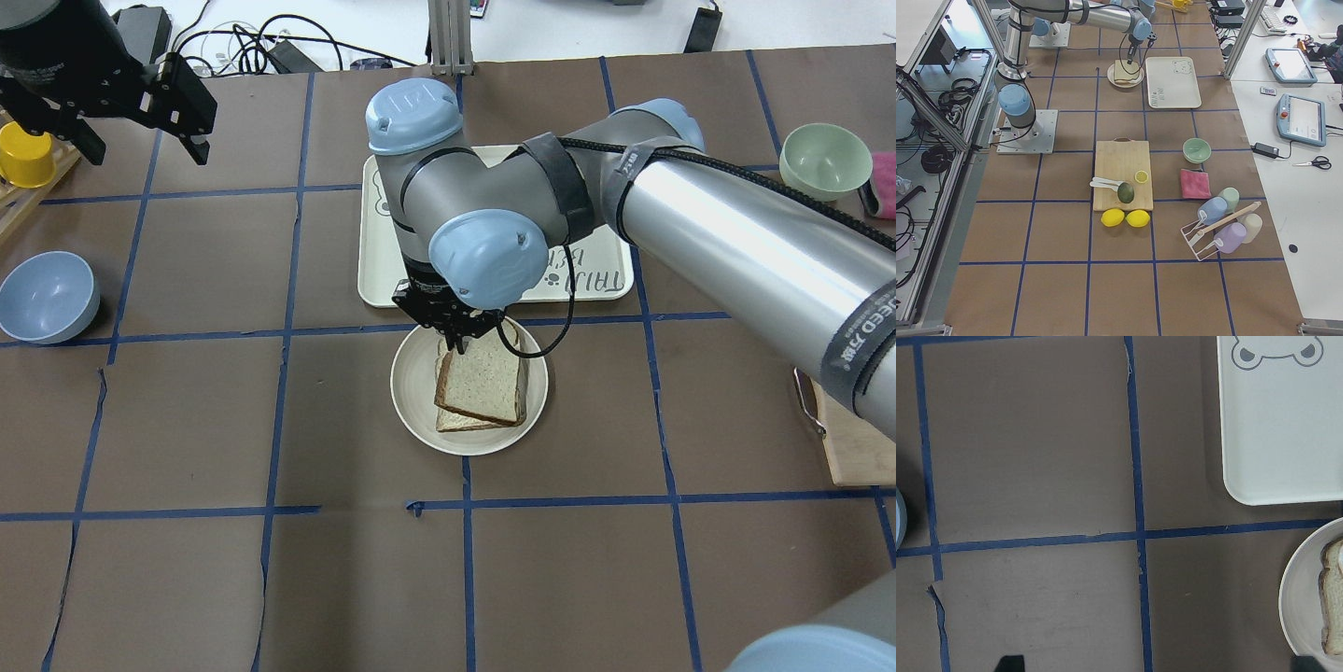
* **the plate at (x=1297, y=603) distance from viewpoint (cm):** 50.4
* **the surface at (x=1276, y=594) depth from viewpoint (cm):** 50.9
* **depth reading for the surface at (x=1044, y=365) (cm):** 49.8
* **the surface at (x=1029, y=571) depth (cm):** 50.7
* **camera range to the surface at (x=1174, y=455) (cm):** 50.2
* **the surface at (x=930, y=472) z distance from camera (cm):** 50.3
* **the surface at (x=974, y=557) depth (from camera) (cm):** 50.6
